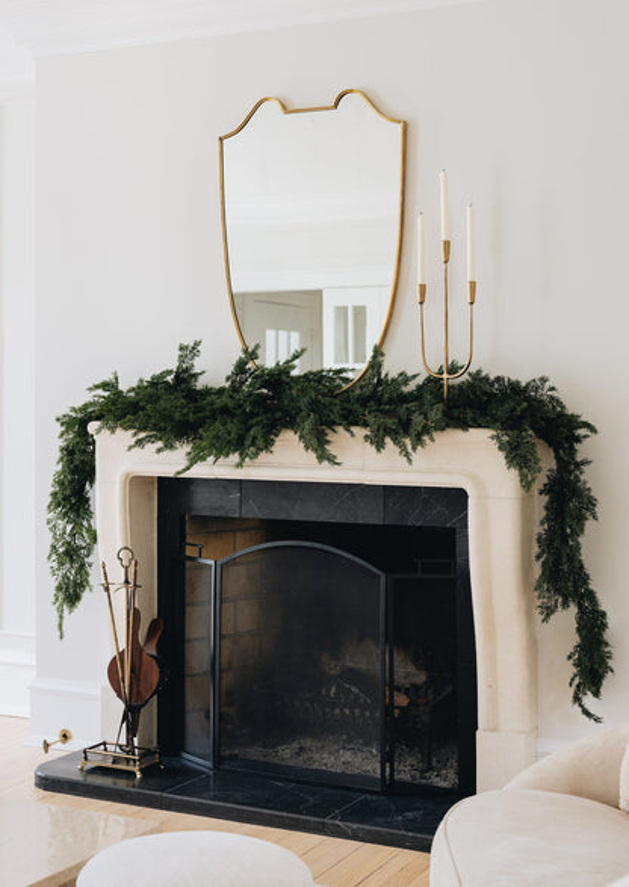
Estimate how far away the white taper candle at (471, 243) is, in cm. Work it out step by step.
Opposite edges: (470, 205), (471, 280)
Physical size ≈ 22.1 cm
Apparent size = √((471 - 470)² + (280 - 205)²) = 75 px
Focal length ≈ 1110 px
Distance from the camera = focal length · physical size / apparent size = 1110 · 22.1 / 75 = 327.1 cm
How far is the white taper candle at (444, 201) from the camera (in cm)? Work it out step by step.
Opposite edges: (443, 170), (445, 241)
Physical size ≈ 21.1 cm
Apparent size = √((445 - 443)² + (241 - 170)²) = 71 px
Distance from the camera = focal length · physical size / apparent size = 1110 · 21.1 / 71 = 329.9 cm
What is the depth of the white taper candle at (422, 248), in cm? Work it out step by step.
Opposite edges: (420, 212), (421, 284)
Physical size ≈ 21.4 cm
Apparent size = √((421 - 420)² + (284 - 212)²) = 72 px
Distance from the camera = focal length · physical size / apparent size = 1110 · 21.4 / 72 = 329.9 cm
